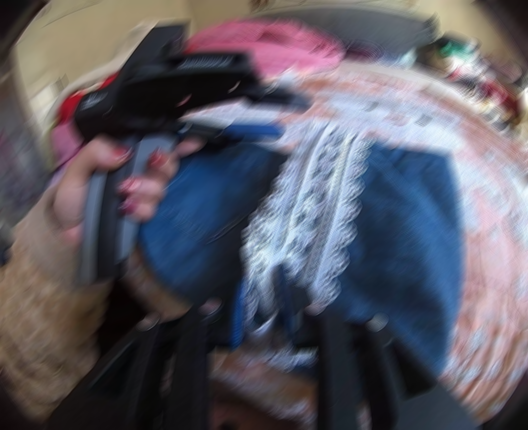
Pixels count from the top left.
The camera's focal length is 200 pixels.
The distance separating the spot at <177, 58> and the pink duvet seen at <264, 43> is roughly 0.770 meters.
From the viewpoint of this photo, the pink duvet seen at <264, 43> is 0.575 meters away.
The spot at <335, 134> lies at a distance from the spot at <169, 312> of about 0.230 meters.
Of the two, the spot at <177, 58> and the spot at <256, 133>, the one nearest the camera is the spot at <177, 58>.
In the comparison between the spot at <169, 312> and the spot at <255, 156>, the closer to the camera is the spot at <169, 312>.
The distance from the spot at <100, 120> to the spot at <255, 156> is 0.159 meters.
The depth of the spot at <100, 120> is 0.083 meters.
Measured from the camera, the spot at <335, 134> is 0.164 meters away.
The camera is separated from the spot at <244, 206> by 0.180 meters.
